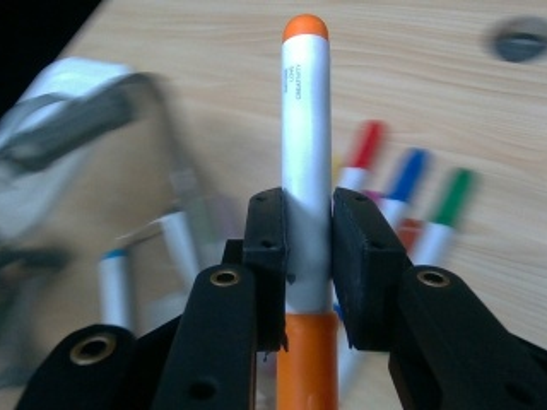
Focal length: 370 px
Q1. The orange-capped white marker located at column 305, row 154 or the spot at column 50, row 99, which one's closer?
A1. The orange-capped white marker located at column 305, row 154

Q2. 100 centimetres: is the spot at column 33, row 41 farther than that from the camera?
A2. Nope

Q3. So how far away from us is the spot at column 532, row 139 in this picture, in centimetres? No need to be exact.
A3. 26 centimetres

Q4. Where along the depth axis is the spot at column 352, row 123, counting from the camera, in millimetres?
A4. 313 millimetres

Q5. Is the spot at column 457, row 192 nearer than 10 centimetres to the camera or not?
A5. Nope

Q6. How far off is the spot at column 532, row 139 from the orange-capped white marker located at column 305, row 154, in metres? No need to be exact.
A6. 0.23 metres

